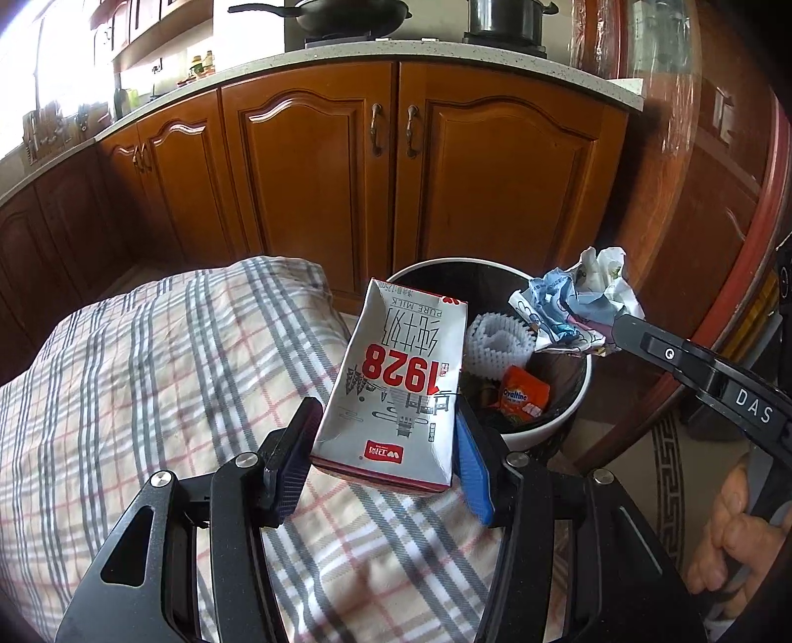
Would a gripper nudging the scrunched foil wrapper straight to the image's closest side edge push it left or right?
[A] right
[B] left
A
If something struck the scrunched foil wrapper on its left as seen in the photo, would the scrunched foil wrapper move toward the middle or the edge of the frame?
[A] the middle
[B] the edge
B
